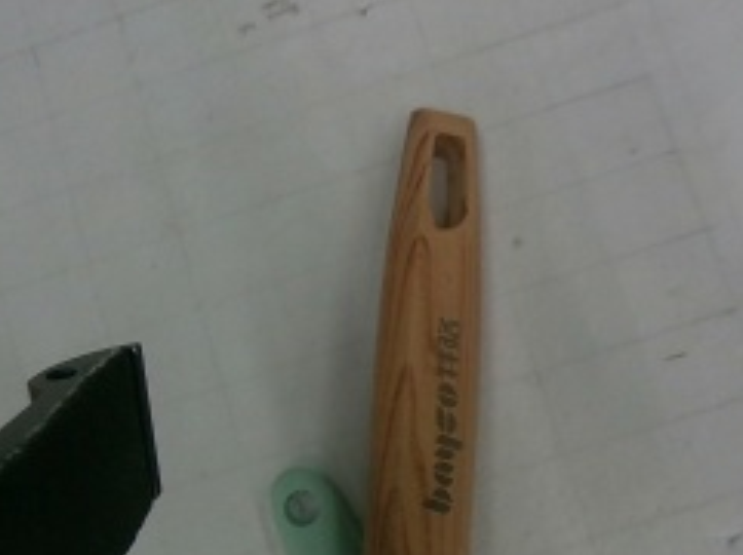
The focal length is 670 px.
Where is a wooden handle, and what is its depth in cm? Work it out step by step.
Location: (433, 420)
Opposite edges: (374, 408), (476, 413)
Apparent size = sqrt((476 - 374)^2 + (413 - 408)^2) = 102 px
Physical size ≈ 2.1 cm
Distance from the camera = focal length * physical size / apparent size = 670 * 2.1 / 102 = 13.8 cm
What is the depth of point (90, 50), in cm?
16.6
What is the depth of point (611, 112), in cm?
15.5
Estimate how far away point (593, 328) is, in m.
0.150
